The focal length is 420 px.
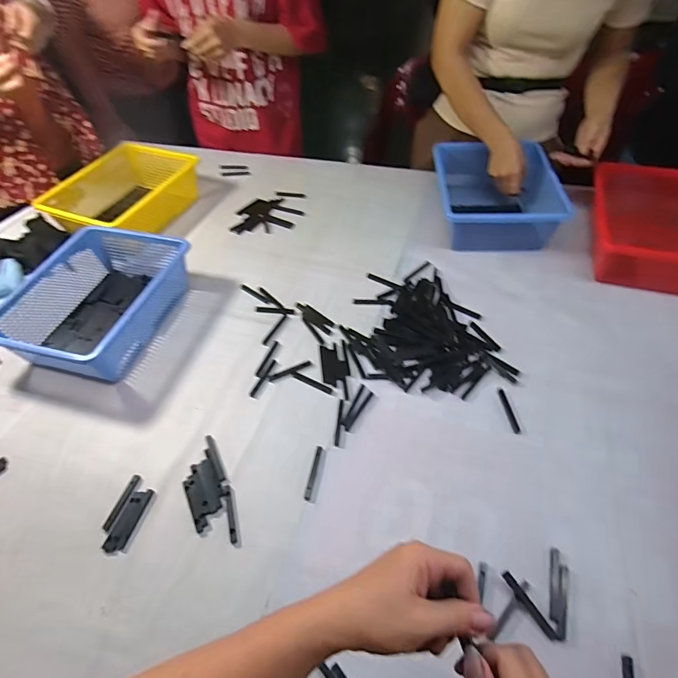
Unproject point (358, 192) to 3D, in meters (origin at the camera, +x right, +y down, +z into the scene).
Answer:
(0.050, -0.382, 1.100)

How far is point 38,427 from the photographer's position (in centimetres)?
66.9

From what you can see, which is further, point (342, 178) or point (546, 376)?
point (342, 178)

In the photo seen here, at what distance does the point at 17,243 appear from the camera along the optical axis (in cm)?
100.0

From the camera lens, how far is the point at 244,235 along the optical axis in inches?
38.84

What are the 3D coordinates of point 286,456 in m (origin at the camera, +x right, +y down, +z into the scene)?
(-0.076, 0.171, 0.615)

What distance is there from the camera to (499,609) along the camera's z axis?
0.479 metres

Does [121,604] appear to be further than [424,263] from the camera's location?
No

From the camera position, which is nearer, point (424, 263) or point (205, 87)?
point (424, 263)

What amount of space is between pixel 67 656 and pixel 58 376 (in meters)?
0.437

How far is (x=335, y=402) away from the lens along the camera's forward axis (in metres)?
0.670

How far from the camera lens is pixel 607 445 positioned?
0.589m

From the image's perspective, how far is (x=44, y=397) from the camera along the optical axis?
0.709m

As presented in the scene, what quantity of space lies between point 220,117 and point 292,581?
46.54 inches

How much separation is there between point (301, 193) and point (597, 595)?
99.3cm

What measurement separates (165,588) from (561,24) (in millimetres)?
1193

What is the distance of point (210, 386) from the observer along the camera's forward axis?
71.0 centimetres

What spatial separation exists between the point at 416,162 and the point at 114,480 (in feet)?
3.429

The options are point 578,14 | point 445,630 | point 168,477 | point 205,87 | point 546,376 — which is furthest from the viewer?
point 205,87

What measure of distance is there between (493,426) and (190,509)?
44.4 centimetres

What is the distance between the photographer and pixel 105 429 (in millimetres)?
660

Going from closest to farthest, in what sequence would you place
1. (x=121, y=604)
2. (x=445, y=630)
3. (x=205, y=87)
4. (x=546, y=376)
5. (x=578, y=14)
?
1. (x=445, y=630)
2. (x=121, y=604)
3. (x=546, y=376)
4. (x=578, y=14)
5. (x=205, y=87)

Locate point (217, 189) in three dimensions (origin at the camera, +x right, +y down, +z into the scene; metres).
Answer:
(-0.327, -0.400, 1.133)
